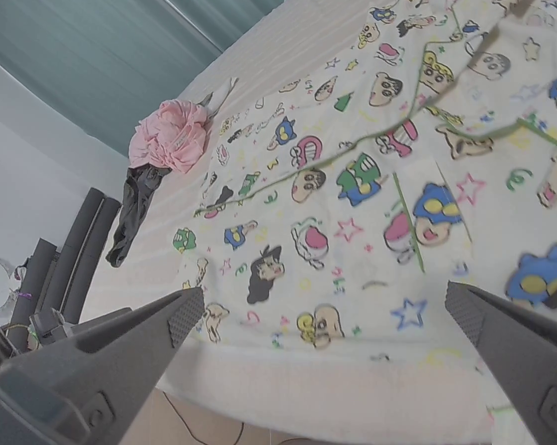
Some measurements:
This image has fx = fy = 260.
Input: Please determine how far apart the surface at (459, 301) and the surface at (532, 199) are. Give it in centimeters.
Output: about 11.1 centimeters
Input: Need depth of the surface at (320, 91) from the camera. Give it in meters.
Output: about 0.346 meters
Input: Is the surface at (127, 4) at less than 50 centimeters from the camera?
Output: no
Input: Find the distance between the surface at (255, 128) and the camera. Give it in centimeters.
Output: about 42.7 centimeters
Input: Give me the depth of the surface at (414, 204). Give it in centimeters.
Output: about 18.6 centimeters
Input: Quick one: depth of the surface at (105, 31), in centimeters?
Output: about 132.0 centimeters
